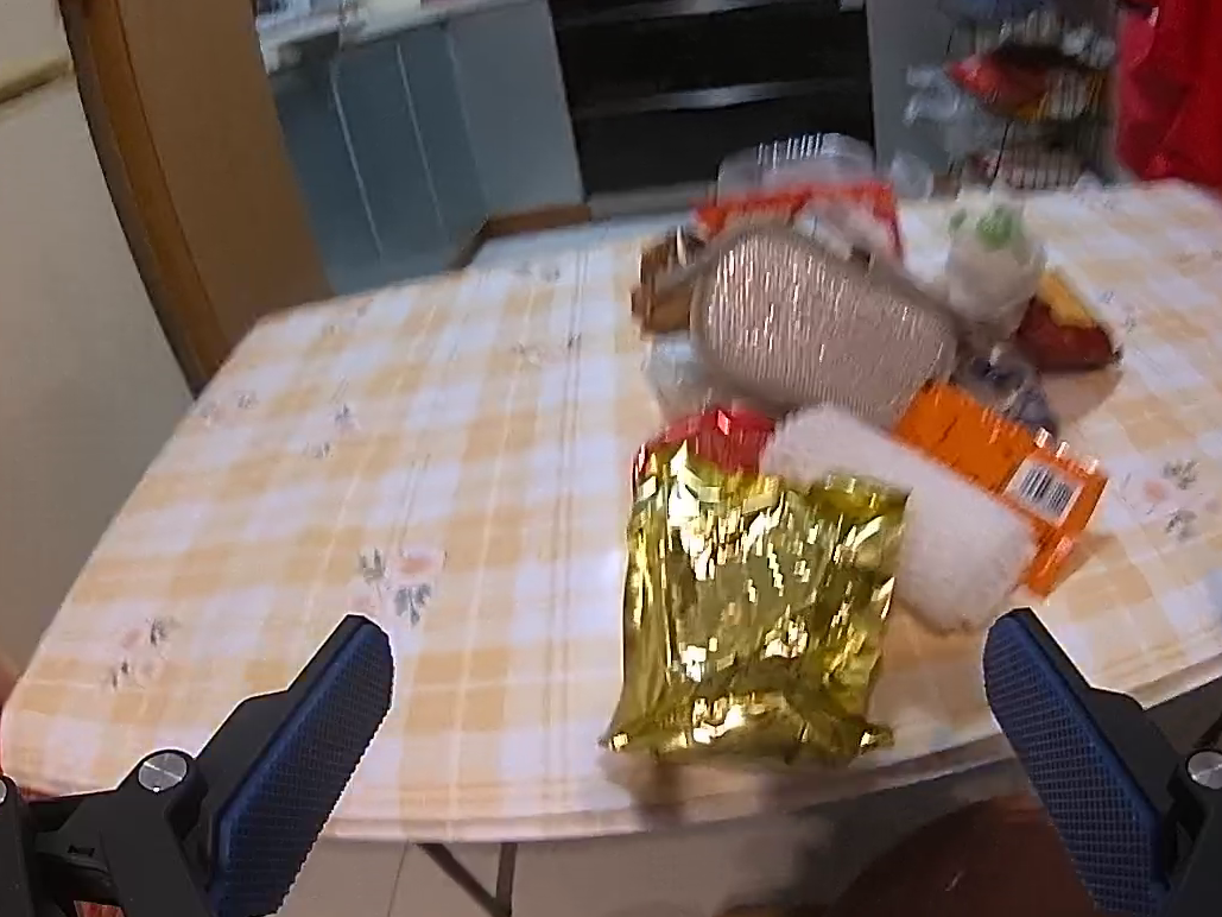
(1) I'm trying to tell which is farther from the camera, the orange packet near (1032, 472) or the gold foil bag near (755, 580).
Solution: The orange packet, by depth.
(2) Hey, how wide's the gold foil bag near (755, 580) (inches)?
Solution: 4.1 in, roughly.
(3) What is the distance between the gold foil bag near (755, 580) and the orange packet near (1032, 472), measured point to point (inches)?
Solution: About 6.8 in, straight-line.
